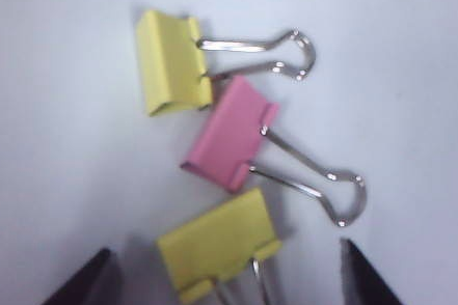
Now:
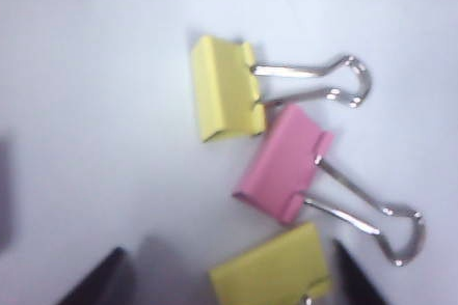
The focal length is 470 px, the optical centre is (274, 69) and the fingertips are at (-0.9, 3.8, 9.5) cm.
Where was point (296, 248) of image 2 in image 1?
[243, 213]
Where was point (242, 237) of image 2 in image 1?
[190, 206]
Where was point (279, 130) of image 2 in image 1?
[226, 102]
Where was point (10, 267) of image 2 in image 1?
out of view
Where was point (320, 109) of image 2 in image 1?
[266, 82]
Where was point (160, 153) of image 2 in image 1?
[106, 127]
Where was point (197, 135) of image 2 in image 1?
[144, 108]
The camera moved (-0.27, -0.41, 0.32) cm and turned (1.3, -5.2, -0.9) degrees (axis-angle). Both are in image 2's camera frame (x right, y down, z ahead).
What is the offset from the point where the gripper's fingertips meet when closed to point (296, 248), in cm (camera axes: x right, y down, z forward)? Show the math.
Match in image 1: (243, 213)
Lens distortion: small
Corrected for the turn = (243, 213) rotated by (-1.3, 5.2, 0.9) degrees = (283, 224)
Shift in y = 224 − 248 = -24 px
Pixels from centre = 224 − 69 = 155 px
Depth = (focal length × move down − pixels from centre × move ahead) ÷ shift = (470 × (-0.41) − 155 × 0.32) ÷ (-24) = (-192.7 − 49.6) ÷ (-24) = -242.3 ÷ (-24) = 10.1 cm
Right of the camera = (x − centre x) × depth ÷ focal length = (296 − 274) × 10.1 ÷ 470 = 0.5 cm
Down from the camera = (y − centre y) × depth ÷ focal length = (248 − 69) × 10.1 ÷ 470 = 3.8 cm
Offset = (right, down, depth) − fingertips = (0.5, 3.8, 10.1) − (-0.9, 3.8, 9.5) = (1.4, 0.0, 0.6) cm
Is that point where the fingertips would close? maybe
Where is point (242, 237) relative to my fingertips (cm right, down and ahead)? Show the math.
Match in image 1: (190, 206)
Lens distortion: small
Corrected for the turn = (190, 206) rotated by (-1.3, 5.2, 0.9) degrees = (231, 215)
Shift in y = 215 − 237 = -22 px
Pixels from centre = 215 − 69 = 146 px
Depth = (focal length × move down − pixels from centre × move ahead) ÷ shift = (470 × (-0.41) − 146 × 0.32) ÷ (-22) = (-192.7 − 46.72) ÷ (-22) = -239.42 ÷ (-22) = 10.9 cm
Right of the camera = (x − centre x) × depth ÷ focal length = (242 − 274) × 10.9 ÷ 470 = -0.7 cm
Down from the camera = (y − centre y) × depth ÷ focal length = (237 − 69) × 10.9 ÷ 470 = 3.9 cm
Offset = (right, down, depth) − fingertips = (-0.7, 3.9, 10.9) − (-0.9, 3.8, 9.5) = (0.2, 0.1, 1.4) cm
Is that point where the fingertips would close? maybe
